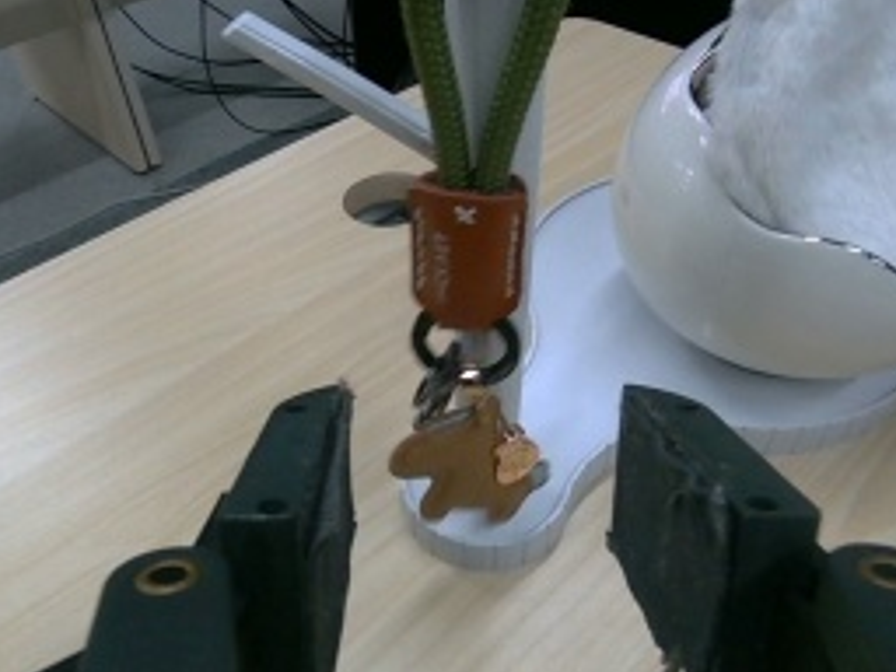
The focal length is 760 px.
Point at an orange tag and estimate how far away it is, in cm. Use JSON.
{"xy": [467, 222], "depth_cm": 16.1}
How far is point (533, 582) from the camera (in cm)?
24.6
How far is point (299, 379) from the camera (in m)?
0.312
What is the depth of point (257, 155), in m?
1.684
